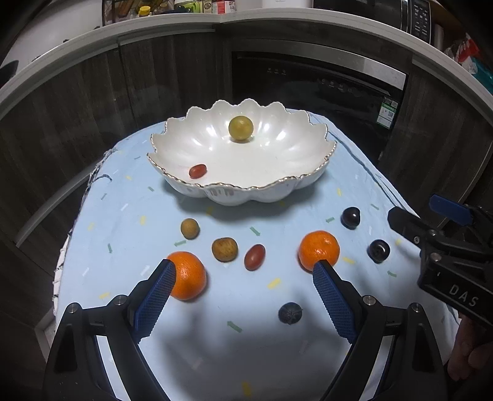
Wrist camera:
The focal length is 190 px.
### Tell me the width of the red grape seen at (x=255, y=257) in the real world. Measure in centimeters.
2.0 centimeters.

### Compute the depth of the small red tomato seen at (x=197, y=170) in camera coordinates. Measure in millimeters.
276 millimeters.

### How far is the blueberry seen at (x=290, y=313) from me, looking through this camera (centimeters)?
15.0 centimeters.

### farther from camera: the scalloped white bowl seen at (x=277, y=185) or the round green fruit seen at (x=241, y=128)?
The round green fruit.

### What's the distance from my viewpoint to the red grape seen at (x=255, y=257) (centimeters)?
18.9 centimeters.

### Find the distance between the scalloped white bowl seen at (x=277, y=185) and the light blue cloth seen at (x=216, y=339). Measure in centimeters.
16.1 centimeters.

